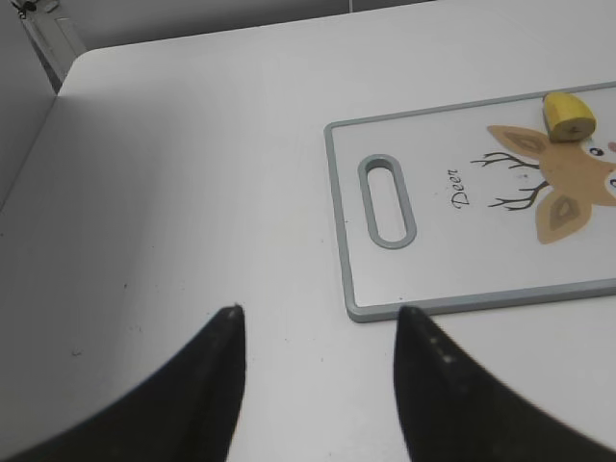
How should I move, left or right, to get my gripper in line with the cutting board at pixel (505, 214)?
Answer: Right
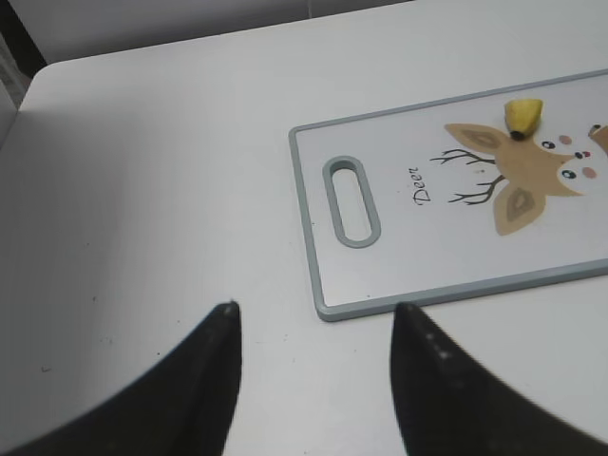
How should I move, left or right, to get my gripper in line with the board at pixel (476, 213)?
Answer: Right
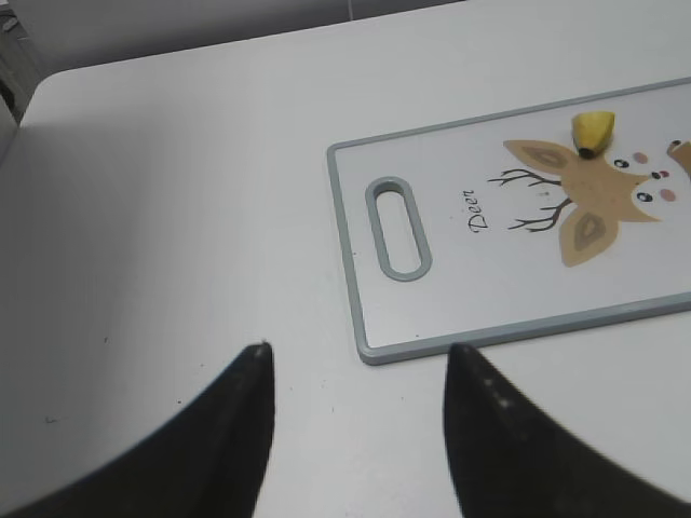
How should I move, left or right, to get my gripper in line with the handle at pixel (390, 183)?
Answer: Right
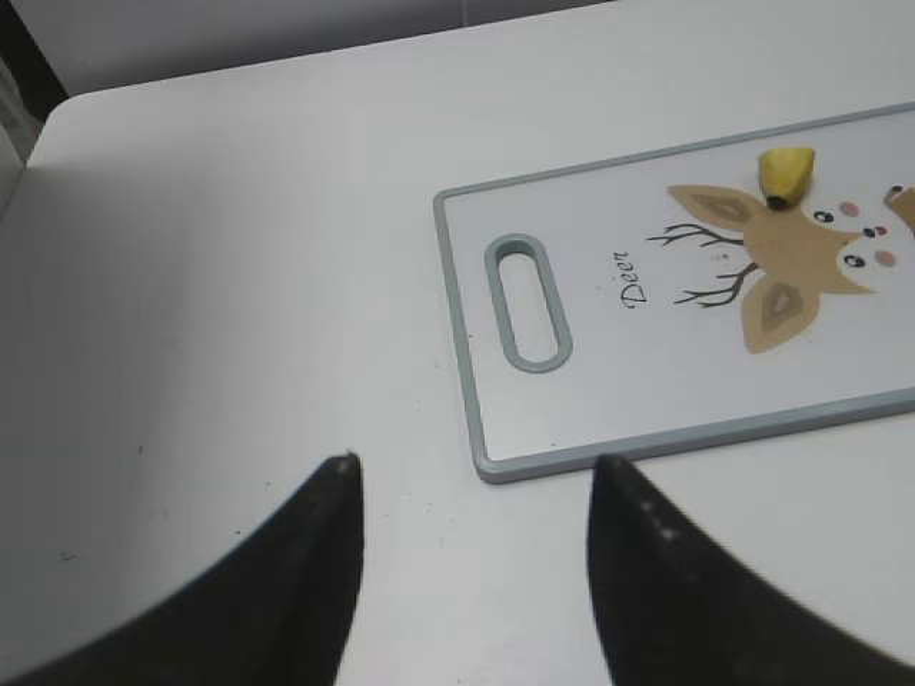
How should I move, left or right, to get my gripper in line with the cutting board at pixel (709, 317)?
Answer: Right
